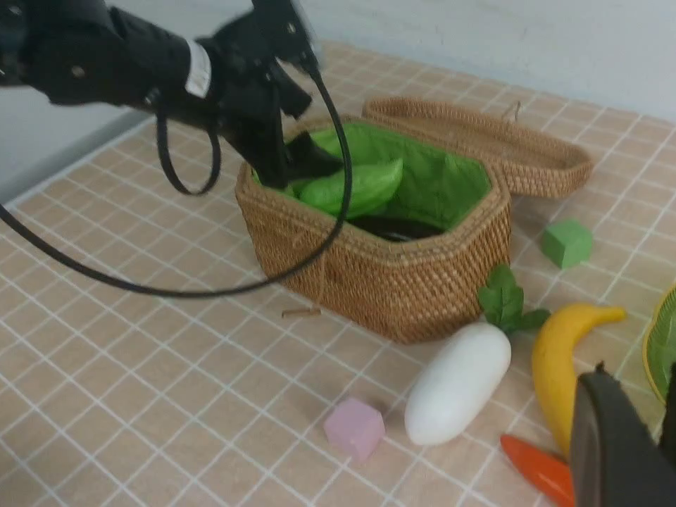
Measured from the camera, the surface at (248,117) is 46.5 centimetres away.
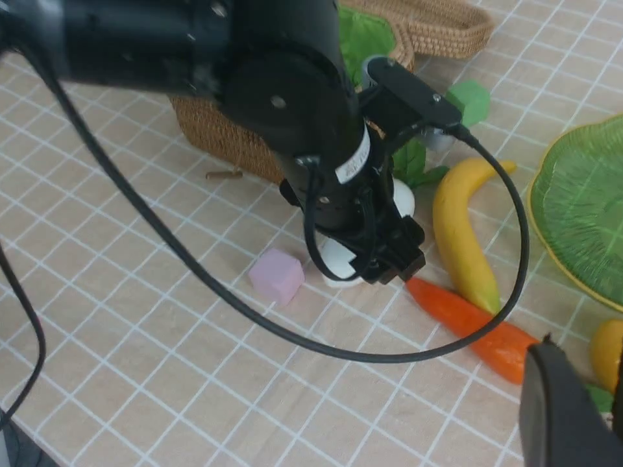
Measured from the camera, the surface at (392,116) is 38.4 centimetres away.
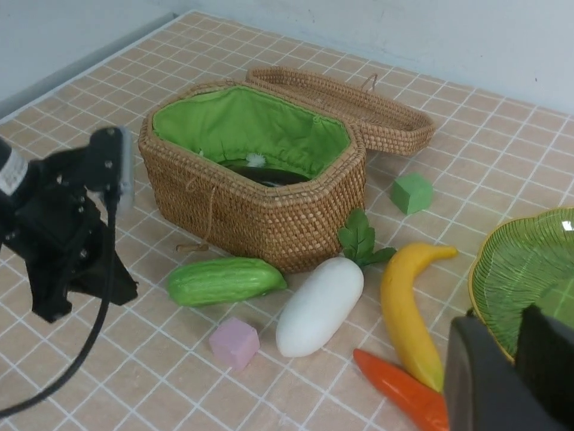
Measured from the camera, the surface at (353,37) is 98.9 centimetres away.
